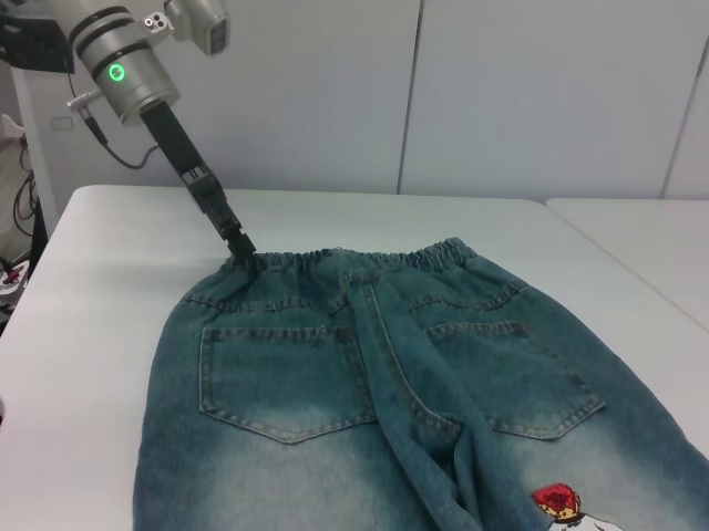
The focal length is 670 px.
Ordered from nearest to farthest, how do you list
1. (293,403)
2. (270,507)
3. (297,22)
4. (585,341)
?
(270,507), (293,403), (585,341), (297,22)

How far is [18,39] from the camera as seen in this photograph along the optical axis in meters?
1.418

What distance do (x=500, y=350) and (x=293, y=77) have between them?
1.379ft

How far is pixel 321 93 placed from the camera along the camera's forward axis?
0.776m

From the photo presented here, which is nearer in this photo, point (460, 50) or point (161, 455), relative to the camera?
point (161, 455)

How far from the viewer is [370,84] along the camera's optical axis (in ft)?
2.548

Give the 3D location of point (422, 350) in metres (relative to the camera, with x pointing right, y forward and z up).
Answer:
(0.042, 0.461, -0.057)

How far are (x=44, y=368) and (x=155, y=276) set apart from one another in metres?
0.151

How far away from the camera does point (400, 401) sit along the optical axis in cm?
41.0

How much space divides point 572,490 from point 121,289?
1.231 feet

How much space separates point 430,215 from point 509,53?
20.5 centimetres

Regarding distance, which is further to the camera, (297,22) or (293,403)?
(297,22)

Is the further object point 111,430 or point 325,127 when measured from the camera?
point 325,127

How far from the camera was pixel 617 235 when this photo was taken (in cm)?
77.6

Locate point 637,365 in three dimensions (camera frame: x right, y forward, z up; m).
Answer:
(0.213, 0.521, -0.076)

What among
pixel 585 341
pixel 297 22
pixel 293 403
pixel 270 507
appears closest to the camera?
pixel 270 507

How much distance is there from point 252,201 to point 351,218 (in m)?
0.119

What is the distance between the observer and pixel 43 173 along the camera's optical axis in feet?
5.089

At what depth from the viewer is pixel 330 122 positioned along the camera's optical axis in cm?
79.5

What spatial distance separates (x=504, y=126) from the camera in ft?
2.694

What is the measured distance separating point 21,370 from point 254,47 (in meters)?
0.445

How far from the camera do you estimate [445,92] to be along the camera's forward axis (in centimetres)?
79.2

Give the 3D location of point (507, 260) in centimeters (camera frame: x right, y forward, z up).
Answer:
(15.0, 68.6, 0.7)
